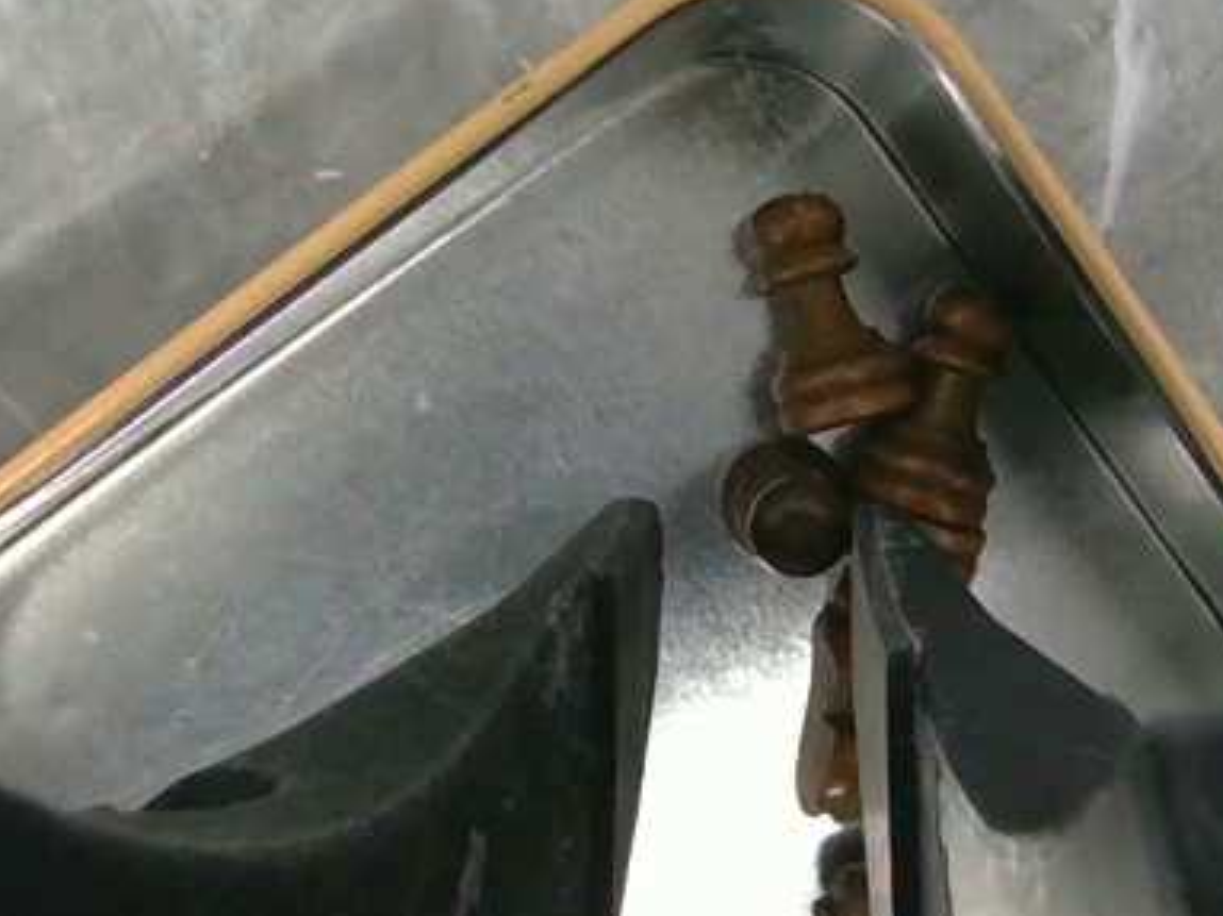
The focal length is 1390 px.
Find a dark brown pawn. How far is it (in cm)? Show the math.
Pixel: (844, 378)
Endpoints: (810, 195), (847, 421)
Apparent span = sqrt((847 - 810)^2 + (421 - 195)^2) = 229 px
True span ≈ 2.7 cm
Distance from the camera = focal length * true span / apparent span = 1390 * 2.7 / 229 = 16.4 cm
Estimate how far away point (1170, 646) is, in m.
0.18
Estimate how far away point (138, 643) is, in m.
0.17
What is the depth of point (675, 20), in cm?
16.4
